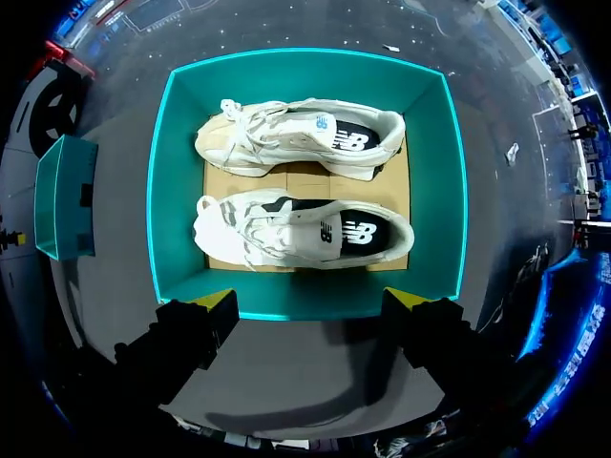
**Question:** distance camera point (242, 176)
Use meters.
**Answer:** approx. 0.306 meters

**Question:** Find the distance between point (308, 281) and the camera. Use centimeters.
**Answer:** approx. 27.8 centimeters

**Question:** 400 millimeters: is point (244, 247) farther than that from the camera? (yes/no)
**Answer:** no

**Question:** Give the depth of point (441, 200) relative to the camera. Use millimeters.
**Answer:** approx. 231 millimeters

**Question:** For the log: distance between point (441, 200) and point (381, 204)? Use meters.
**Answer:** approx. 0.106 meters

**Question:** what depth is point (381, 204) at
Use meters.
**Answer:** approx. 0.318 meters

